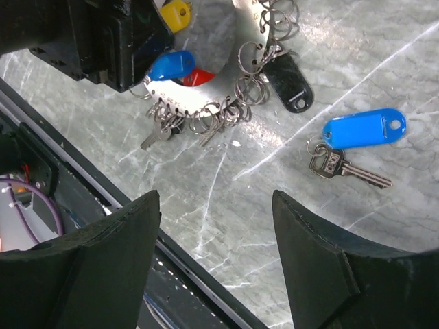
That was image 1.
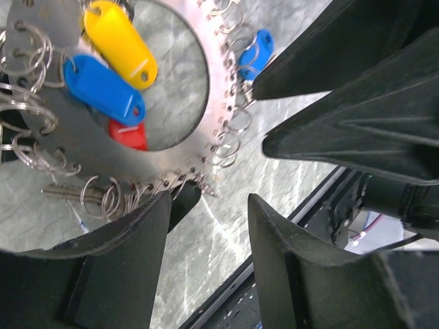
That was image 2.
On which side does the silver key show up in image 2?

left

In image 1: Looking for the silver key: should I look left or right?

right

